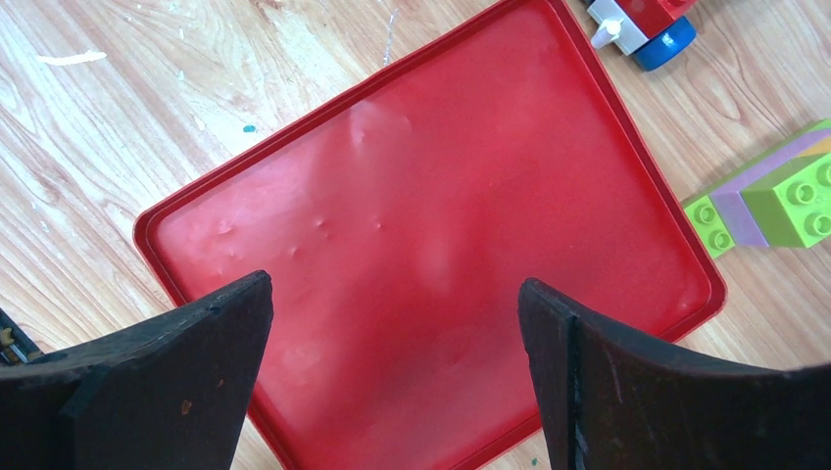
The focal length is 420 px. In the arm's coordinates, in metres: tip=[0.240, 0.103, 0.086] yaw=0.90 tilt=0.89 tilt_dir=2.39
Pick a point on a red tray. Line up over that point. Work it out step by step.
Red tray: pixel (465, 180)
Going straight down, the gripper lands at: (389, 268)
Gap right in the picture ≈ 0.041 m
Gap up in the picture ≈ 0.047 m
Picture right, in the arm's axes = (cos(yaw), sin(yaw)) = (cos(0.90), sin(0.90)) = (0.622, 0.783)
Picture up, in the arm's axes = (-sin(yaw), cos(yaw)) = (-0.783, 0.622)
Move = gap right × picture right + gap up × picture up = 0.041 × (0.622, 0.783) + 0.047 × (-0.783, 0.622) = (-0.011, 0.061) m
Target = tip + move = (0.240, 0.103) + (-0.011, 0.061) = (0.229, 0.164) m
Length of the move = √((-0.011)² + 0.061²) = 0.062 m
Lined up to begin with (within 0.02 m)? 0.062 ≥ 0.02, so no
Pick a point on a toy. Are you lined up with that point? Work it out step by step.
Toy: pixel (645, 24)
Going straight down, the gripper lands at: (389, 268)
Gap right in the picture ≈ 0.120 m
Gap up in the picture ≈ 0.116 m
Picture right, in the arm's axes = (cos(yaw), sin(yaw)) = (cos(0.90), sin(0.90)) = (0.622, 0.783)
Picture up, in the arm's axes = (-sin(yaw), cos(yaw)) = (-0.783, 0.622)
Move = gap right × picture right + gap up × picture up = 0.120 × (0.622, 0.783) + 0.116 × (-0.783, 0.622) = (-0.016, 0.166) m
Target = tip + move = (0.240, 0.103) + (-0.016, 0.166) = (0.224, 0.269) m
Length of the move = √((-0.016)² + 0.166²) = 0.167 m
Lined up (within 0.02 m)? 0.167 ≥ 0.02, so no
